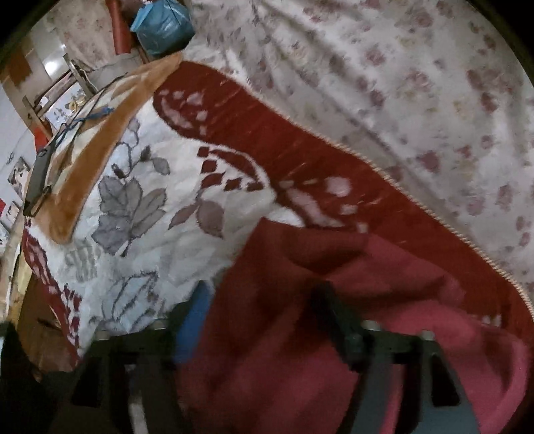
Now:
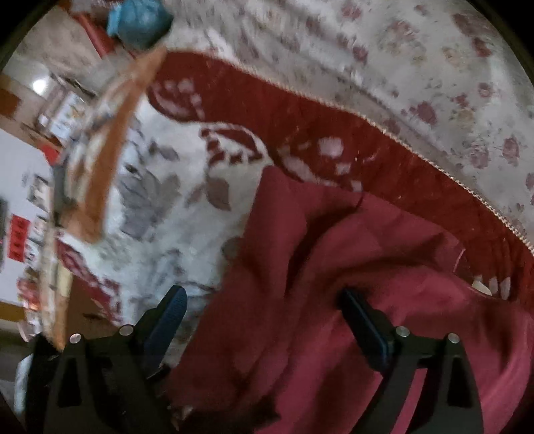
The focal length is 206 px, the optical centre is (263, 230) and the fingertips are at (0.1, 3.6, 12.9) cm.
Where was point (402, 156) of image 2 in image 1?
[402, 202]
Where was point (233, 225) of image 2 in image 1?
[225, 254]
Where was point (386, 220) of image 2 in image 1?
[393, 261]
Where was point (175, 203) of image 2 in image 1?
[156, 220]
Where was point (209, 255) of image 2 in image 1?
[192, 283]
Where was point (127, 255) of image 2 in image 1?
[94, 267]
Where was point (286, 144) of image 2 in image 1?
[290, 178]
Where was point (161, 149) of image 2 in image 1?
[153, 158]
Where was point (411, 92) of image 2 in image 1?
[420, 141]
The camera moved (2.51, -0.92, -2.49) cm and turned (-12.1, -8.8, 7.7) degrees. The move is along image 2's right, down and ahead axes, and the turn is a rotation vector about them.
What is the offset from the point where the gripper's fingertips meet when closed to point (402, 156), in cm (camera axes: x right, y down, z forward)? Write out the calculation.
Match in image 1: (402, 202)
Lens distortion: large, but it mostly cancels out here
Corrected for the turn = (402, 202) rotated by (12.1, 8.8, -7.7) degrees = (457, 123)
Shift in x = 457 - 402 = 55 px
Pixels from centre = 457 - 263 = 194 px
Depth = (focal length × move right - pixels from centre × move ahead) / shift = (206 × 2.51 - 194 × (-2.49)) / 55 = (517.06 - (-483.06)) / 55 = 1000.12 / 55 = 18.2 cm
Right of the camera ≈ 15.6 cm
Down from the camera ≈ -8.4 cm
From the fingertips = (right, down, depth) - fingertips = (15.6, -8.4, 18.2) - (0.1, 3.6, 12.9) = (15.5, -12.0, 5.3) cm
If I closed now, would that point be between the fingertips? no
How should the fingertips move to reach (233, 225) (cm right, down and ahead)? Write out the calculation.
Match in image 1: (225, 254)
Lens distortion: small
Corrected for the turn = (225, 254) rotated by (12.1, 8.8, -7.7) degrees = (258, 213)
Shift in x = 258 - 233 = 25 px
Pixels from centre = 258 - 263 = -5 px
Depth = (focal length × move right - pixels from centre × move ahead) / shift = (206 × 2.51 - (-5) × (-2.49)) / 25 = (517.06 - 12.45) / 25 = 504.61 / 25 = 20.2 cm
Right of the camera = (x - centre x) × depth / focal length = (233 - 263) × 20.2 / 206 = -2.9 cm
Down from the camera = (y - centre y) × depth / focal length = (225 - 230) × 20.2 / 206 = -0.5 cm
From the fingertips = (right, down, depth) - fingertips = (-2.9, -0.5, 20.2) - (0.1, 3.6, 12.9) = (-3.0, -4.1, 7.3) cm
If I closed now, would that point be between the fingertips? no
